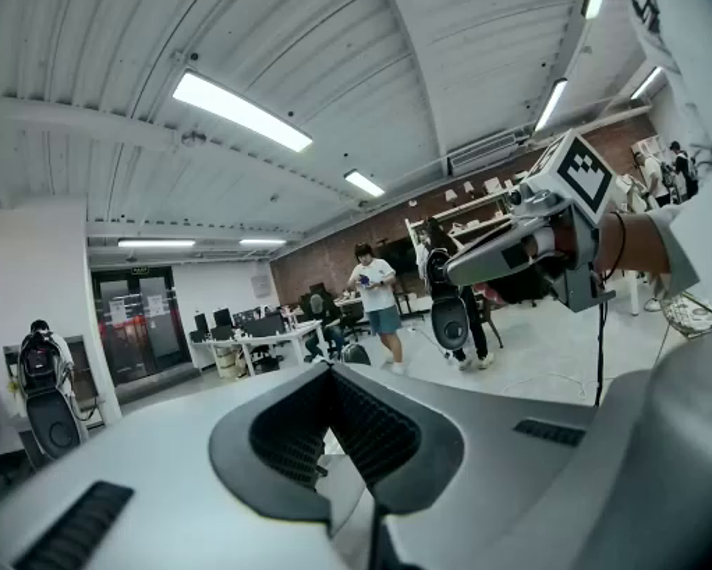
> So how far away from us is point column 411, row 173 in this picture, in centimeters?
363 cm
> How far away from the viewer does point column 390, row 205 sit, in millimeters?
4537 mm
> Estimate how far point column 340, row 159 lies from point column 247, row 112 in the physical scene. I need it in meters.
1.82 m
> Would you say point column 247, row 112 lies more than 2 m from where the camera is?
no
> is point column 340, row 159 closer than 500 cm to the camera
yes
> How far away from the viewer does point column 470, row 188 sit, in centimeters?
340 cm
